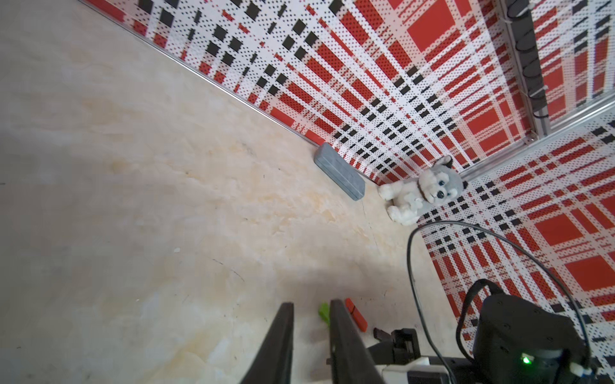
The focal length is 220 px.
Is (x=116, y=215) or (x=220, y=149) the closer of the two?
(x=116, y=215)

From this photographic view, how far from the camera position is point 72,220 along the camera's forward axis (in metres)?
0.202

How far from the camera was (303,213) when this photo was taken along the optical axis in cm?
42.6

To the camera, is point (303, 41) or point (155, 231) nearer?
point (155, 231)

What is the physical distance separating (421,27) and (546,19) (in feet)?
0.846

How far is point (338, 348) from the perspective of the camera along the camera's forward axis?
70 mm

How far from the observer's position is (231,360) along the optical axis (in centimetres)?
23.2

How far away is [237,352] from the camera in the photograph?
0.240 m

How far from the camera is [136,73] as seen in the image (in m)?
0.324

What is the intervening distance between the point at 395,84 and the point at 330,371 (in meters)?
0.562

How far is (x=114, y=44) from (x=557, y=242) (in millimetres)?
1092

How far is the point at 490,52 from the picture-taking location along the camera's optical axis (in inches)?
19.06

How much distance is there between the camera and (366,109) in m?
0.584

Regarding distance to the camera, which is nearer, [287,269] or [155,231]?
[155,231]

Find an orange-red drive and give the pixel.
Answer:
[356, 319]

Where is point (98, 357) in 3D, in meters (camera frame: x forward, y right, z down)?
(0.174, -0.172, 0.127)

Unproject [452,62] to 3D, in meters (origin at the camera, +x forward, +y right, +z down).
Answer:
(0.497, 0.325, -0.274)

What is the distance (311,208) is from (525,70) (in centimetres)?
55.4
